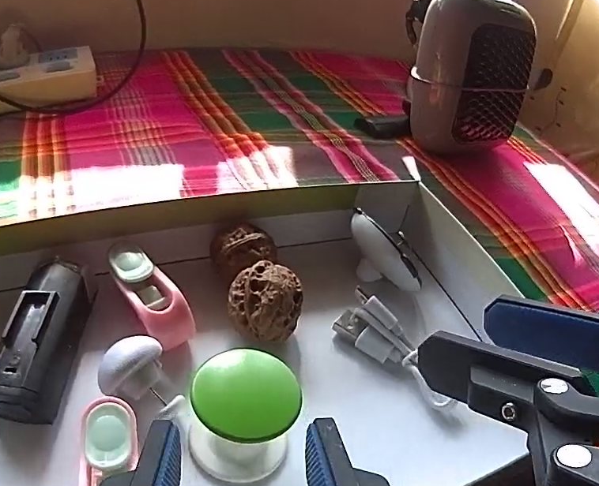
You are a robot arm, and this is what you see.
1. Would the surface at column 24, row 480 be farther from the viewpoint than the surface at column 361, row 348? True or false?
False.
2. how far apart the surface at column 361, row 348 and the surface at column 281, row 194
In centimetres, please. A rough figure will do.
About 8 centimetres.
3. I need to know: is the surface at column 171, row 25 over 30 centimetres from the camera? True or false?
True.
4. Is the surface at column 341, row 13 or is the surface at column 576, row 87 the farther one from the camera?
The surface at column 576, row 87.
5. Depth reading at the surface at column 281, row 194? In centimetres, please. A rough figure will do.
About 22 centimetres.
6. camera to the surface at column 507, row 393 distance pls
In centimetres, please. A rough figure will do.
About 11 centimetres.
